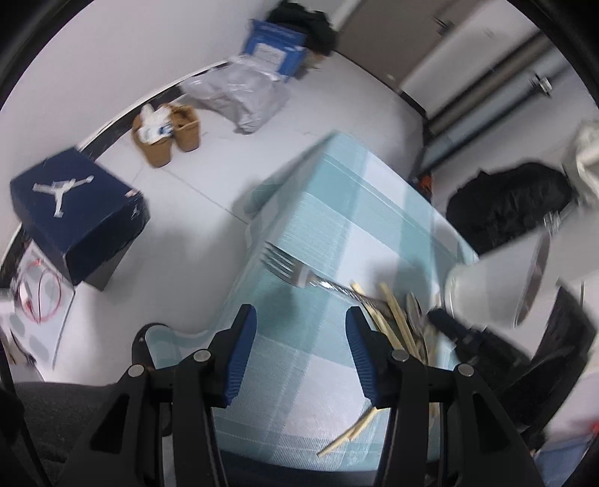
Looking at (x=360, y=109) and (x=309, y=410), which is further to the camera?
(x=360, y=109)

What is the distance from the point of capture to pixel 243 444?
0.129 metres

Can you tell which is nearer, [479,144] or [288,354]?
[288,354]

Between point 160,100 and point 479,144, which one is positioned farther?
point 479,144

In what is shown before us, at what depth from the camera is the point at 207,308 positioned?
54.0cm

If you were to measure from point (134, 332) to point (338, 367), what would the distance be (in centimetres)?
51.6

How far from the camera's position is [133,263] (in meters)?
0.488

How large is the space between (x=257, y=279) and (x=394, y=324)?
150mm

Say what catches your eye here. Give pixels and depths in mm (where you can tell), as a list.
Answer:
- grey plastic bag (239, 94): 638 mm
- cup (497, 285)
- dark blue shoe box (78, 214)
- fork (295, 268): 195 mm
- cloth (336, 210): 236 mm
- black bag (508, 202)

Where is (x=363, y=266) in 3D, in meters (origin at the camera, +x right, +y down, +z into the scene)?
(0.067, 0.011, 0.229)

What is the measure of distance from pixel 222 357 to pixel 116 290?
573 millimetres

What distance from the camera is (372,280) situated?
0.748 ft

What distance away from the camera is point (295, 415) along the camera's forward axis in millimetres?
154

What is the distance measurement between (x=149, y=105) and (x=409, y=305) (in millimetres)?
894

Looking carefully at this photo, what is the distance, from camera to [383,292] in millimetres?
231

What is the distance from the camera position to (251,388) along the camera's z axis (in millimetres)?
149

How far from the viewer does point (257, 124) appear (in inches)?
29.04

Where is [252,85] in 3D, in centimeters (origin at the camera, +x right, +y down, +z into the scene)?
(-17.4, -64.1, 68.9)
